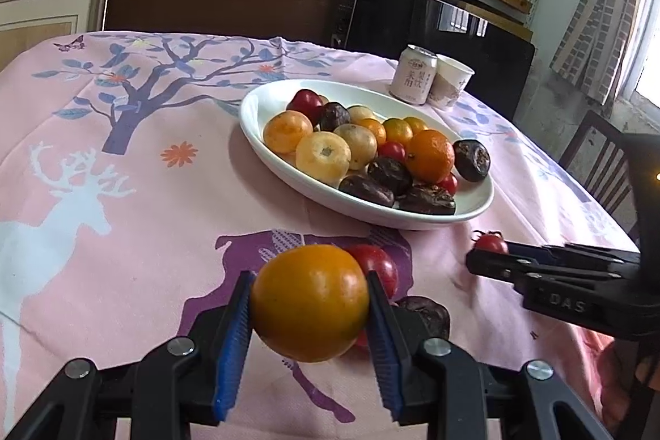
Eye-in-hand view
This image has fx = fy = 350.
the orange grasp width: 4 cm
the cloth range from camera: 21 cm
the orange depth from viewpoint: 10 cm
